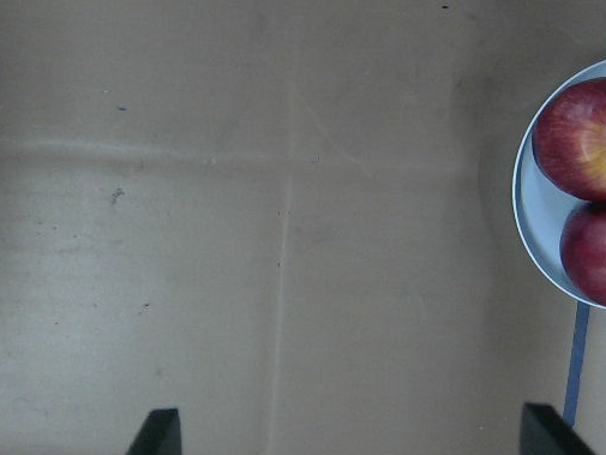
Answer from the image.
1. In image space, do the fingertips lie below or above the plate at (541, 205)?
below
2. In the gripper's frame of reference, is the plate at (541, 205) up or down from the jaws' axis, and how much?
42 mm up
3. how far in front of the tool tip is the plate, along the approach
254 mm
